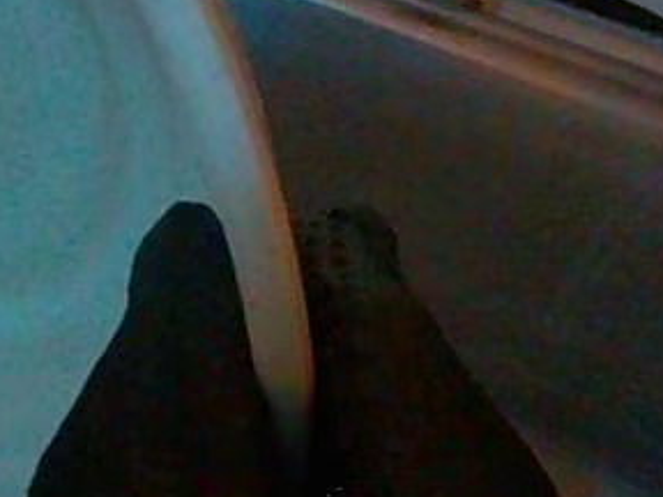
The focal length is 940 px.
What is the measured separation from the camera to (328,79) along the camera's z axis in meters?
0.384

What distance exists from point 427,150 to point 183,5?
0.336 metres

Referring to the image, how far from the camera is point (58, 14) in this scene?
0.111 metres

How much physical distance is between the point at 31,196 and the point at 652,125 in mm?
304

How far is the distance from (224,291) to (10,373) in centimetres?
8.7

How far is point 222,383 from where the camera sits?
6.5 cm

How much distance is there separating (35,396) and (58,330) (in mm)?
13

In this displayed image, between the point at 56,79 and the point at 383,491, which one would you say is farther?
the point at 56,79

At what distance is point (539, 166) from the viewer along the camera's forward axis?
388mm

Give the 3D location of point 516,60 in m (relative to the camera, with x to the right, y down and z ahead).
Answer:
(0.073, -0.076, 0.381)

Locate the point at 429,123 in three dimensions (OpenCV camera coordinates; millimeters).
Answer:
(39, -52, 387)

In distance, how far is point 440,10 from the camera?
15.50 inches

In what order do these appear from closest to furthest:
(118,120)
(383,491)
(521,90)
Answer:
(383,491)
(118,120)
(521,90)

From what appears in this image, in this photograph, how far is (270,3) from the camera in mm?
374

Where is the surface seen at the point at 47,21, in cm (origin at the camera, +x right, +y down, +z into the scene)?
(-3.6, -2.9, 11.2)

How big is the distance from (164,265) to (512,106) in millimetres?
323

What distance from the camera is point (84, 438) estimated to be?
0.063 m

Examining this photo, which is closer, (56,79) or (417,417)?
(417,417)

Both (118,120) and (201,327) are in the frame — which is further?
(118,120)

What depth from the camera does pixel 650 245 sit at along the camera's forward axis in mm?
393

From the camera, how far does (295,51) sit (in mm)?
380

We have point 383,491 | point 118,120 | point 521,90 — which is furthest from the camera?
point 521,90

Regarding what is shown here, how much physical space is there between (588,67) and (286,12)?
0.411 ft
